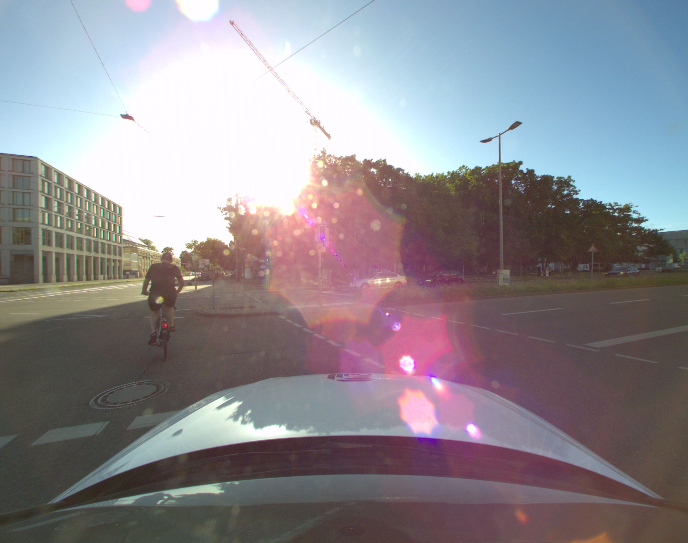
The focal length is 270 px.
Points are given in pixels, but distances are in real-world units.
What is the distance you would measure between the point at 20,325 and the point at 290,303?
783cm

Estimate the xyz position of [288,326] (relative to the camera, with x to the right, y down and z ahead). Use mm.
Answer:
(-1484, 1441, 7329)

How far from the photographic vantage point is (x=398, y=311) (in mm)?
9347

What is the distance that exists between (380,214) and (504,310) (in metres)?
22.9

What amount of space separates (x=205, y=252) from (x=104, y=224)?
140 ft

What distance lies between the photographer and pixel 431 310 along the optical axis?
31.5 ft

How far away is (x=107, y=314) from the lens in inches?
374

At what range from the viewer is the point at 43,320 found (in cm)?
827

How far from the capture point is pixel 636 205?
182 feet

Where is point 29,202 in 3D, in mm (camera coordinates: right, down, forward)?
(-57317, -12395, 50220)

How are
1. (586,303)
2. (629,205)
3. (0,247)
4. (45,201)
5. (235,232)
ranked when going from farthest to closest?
1. (629,205)
2. (45,201)
3. (0,247)
4. (235,232)
5. (586,303)

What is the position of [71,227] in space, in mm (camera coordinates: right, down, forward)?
(-60080, -9681, 60538)

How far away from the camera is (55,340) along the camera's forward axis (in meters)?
6.00

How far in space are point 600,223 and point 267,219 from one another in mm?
63202

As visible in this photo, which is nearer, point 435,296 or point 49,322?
point 49,322

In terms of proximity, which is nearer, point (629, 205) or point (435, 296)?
point (435, 296)

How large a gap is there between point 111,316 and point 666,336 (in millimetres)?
15082

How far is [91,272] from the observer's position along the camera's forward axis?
68396 mm

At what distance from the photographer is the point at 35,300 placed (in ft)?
51.6

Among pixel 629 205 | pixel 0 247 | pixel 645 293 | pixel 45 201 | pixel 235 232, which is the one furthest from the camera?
pixel 629 205

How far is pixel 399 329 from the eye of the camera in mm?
6910

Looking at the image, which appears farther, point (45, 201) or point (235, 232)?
point (45, 201)

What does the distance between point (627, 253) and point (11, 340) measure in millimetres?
72286
